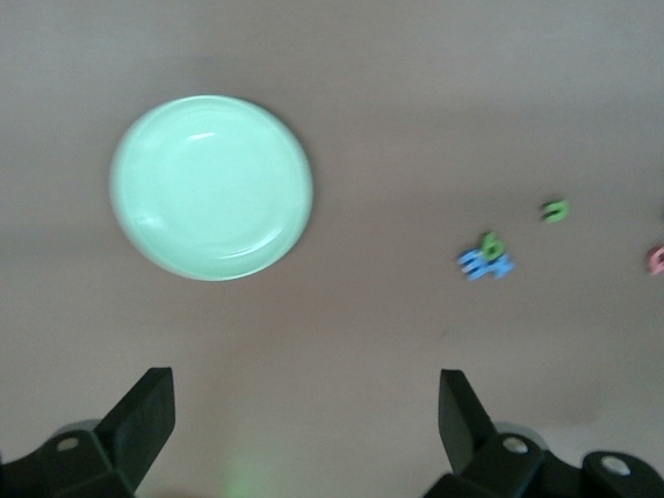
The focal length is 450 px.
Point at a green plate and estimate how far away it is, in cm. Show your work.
Location: (213, 183)
Edges: (110, 188), (311, 188)
Apparent size = 311 − 110 = 201 px
True size ≈ 20.6 cm
Distance from the camera = focal length × true size / apparent size = 450 × 20.6 / 201 = 46.1 cm
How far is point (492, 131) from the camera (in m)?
0.511
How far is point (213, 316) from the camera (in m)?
0.547
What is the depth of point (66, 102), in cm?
45.8
